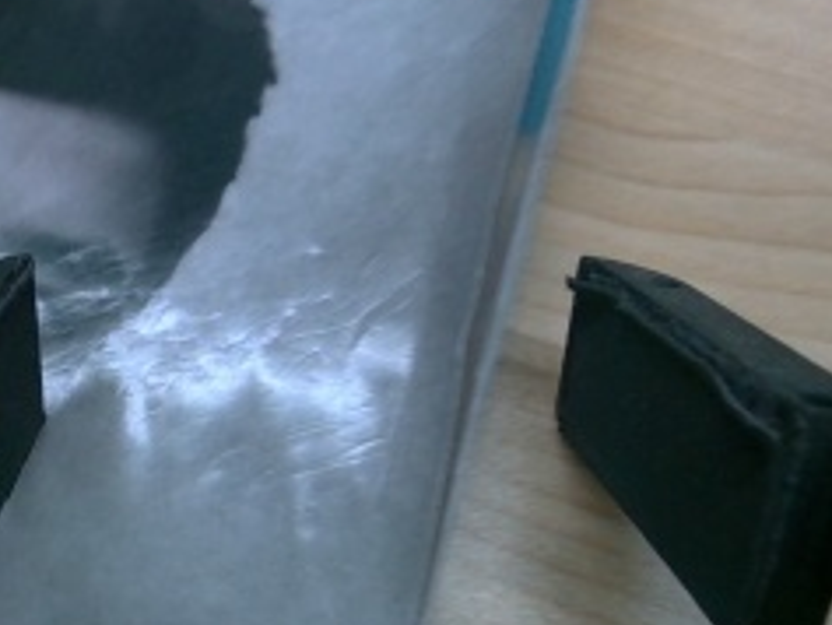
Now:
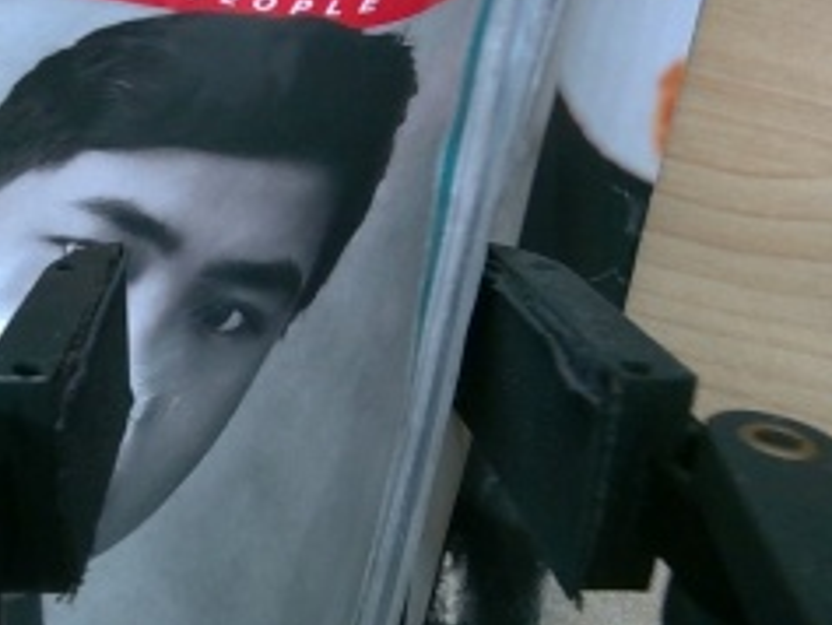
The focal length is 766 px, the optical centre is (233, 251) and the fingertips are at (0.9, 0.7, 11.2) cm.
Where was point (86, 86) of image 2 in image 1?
out of view
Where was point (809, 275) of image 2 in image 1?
[704, 255]
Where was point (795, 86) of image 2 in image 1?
[699, 34]
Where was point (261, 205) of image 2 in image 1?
[73, 163]
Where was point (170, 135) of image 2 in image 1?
out of view
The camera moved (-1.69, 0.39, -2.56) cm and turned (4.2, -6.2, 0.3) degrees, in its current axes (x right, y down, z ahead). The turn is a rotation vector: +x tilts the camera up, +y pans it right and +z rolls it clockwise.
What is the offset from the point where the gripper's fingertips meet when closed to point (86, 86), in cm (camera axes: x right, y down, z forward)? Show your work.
Match in image 1: out of view, so can't triangulate
Depth by eye ≈ 18.7 cm
Right of the camera = (x − centre x) × depth ÷ focal length = (86 − 233) × 18.7 ÷ 766 = -3.6 cm
Down from the camera = (y − centre y) × depth ÷ focal length = (86 − 251) × 18.7 ÷ 766 = -4.0 cm
Offset = (right, down, depth) − fingertips = (-3.6, -4.0, 18.7) − (0.9, 0.7, 11.2) = (-4.5, -4.7, 7.5) cm
Would closing now pinch that exact spot? no
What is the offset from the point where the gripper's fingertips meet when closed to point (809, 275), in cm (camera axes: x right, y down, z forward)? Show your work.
Match in image 1: (704, 255)
Lens distortion: small
Without the rotation = (704, 255) rotated by (-4.2, 6.2, -0.3) degrees = (829, 311)
Parallax in y = 311 − 275 = 36 px
Pixels from centre = 311 − 251 = 60 px
Depth = (focal length × move down − pixels from centre × move ahead) ÷ parallax = (766 × 0.39 − 60 × (-2.56)) ÷ 36 = (298.74 − (-153.6)) ÷ 36 = 452.34 ÷ 36 = 12.6 cm
Right of the camera = (x − centre x) × depth ÷ focal length = (809 − 233) × 12.6 ÷ 766 = 9.5 cm
Down from the camera = (y − centre y) × depth ÷ focal length = (275 − 251) × 12.6 ÷ 766 = 0.4 cm
Offset = (right, down, depth) − fingertips = (9.5, 0.4, 12.6) − (0.9, 0.7, 11.2) = (8.6, -0.3, 1.4) cm
Would closing now pinch that exact spot? no
